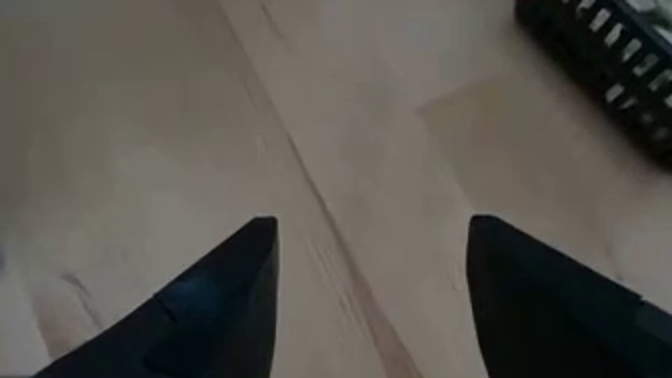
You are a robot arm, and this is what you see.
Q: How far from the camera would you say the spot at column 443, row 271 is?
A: The camera is 213 mm from the spot at column 443, row 271.
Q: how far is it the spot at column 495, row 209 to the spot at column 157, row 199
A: About 112 mm apart.
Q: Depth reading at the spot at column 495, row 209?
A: Somewhere near 225 mm.
